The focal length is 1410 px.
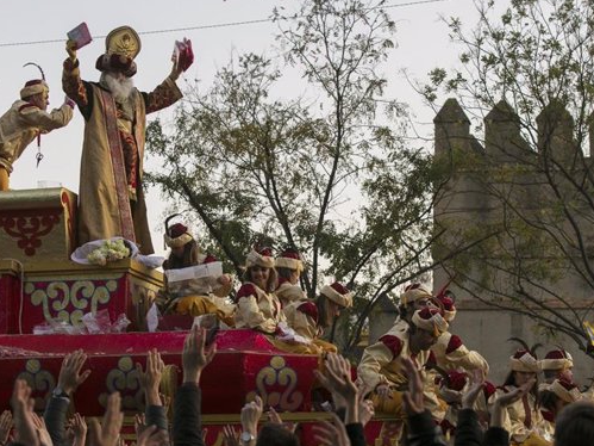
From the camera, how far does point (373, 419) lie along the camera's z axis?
10.7m

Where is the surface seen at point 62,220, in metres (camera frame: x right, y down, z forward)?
(-1.90, -0.02, 11.40)

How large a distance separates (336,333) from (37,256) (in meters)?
12.9

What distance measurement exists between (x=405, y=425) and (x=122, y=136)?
360 cm

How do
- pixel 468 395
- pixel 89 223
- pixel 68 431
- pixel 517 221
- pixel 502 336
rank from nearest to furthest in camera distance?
1. pixel 468 395
2. pixel 68 431
3. pixel 89 223
4. pixel 517 221
5. pixel 502 336

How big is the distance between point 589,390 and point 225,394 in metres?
4.60

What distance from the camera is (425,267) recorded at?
23.2 meters

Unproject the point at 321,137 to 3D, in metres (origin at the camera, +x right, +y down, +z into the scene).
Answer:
(0.41, -1.41, 23.42)

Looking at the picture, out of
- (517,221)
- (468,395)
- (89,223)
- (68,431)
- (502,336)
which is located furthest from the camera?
(502,336)

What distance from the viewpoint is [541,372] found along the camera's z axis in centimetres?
1374

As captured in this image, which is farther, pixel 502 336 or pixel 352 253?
pixel 502 336

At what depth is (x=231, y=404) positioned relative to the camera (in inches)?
411

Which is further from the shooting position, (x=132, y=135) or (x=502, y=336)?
(x=502, y=336)

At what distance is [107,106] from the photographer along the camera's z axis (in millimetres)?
12166

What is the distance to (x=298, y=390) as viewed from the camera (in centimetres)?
1060

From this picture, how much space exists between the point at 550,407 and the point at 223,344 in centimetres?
316

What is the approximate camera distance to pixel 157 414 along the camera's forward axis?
6036 mm

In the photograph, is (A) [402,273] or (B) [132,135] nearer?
(B) [132,135]

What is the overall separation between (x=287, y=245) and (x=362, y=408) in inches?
667

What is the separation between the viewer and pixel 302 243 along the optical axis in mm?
23338

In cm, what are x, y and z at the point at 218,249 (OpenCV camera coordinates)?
(-130, 44, 2344)

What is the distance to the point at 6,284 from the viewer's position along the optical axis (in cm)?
1129

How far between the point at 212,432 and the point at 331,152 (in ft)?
43.5
